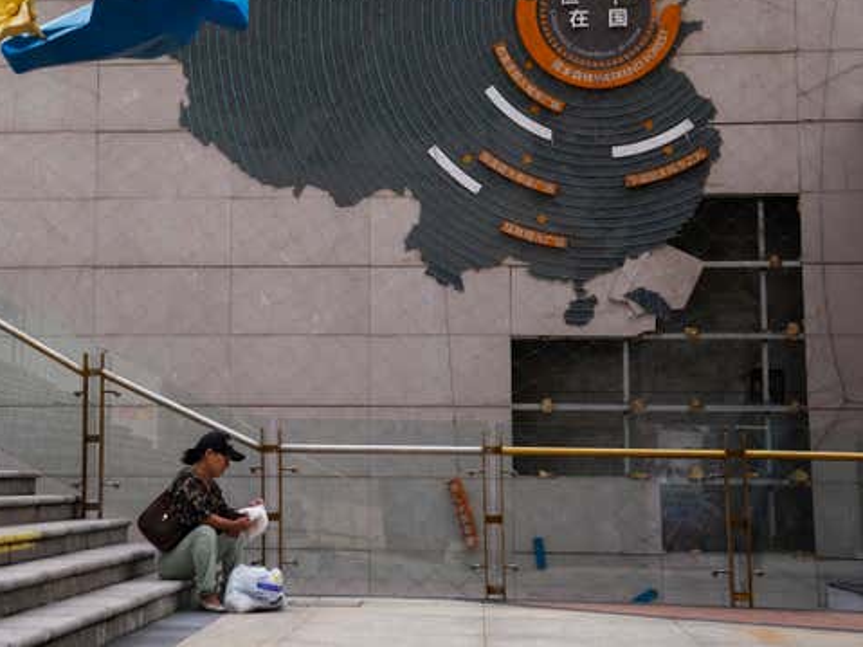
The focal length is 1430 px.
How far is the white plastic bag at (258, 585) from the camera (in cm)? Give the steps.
Edge pixels: (224, 593), (285, 592)
True size ≈ 33.8 cm
Size in pixels = √((285 - 224)² + (593 - 592)²) = 61 px
Depth = focal length × true size / size in pixels = 1430 × 33.8 / 61 = 792.4 cm
